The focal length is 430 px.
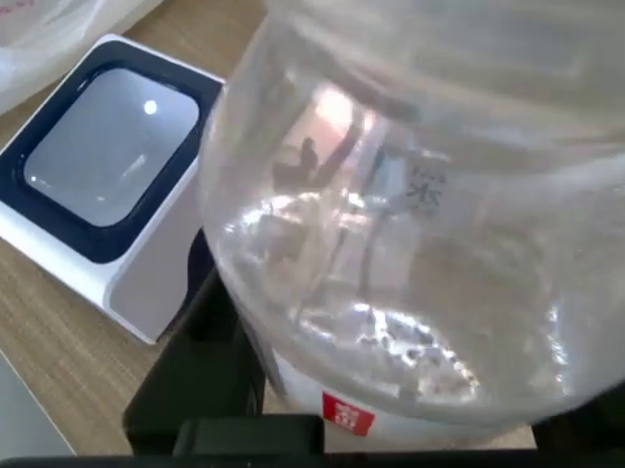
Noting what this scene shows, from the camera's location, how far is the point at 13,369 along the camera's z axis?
0.218 metres

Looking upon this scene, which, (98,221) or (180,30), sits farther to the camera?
(180,30)

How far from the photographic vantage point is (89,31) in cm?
27.9

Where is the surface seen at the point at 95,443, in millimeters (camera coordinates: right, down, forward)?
(-96, 94, 195)

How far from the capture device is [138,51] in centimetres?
20.8

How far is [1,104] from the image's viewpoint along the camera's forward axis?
0.277 meters

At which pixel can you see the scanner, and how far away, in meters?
(97,182), 0.190 meters

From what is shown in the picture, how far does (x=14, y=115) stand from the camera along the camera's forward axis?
0.299m

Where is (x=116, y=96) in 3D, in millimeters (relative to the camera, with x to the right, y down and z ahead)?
(-91, -65, 205)

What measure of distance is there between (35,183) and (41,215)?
19 mm

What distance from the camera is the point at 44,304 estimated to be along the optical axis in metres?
0.232

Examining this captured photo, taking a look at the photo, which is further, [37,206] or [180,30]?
[180,30]

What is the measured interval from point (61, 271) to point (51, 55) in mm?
166

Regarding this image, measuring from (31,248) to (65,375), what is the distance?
0.223ft

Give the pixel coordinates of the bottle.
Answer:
(474, 234)

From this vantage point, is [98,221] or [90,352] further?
[90,352]

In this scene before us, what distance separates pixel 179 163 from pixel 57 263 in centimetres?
6.3

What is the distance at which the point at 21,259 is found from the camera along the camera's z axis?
0.249 metres

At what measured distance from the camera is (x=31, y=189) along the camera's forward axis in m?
0.191
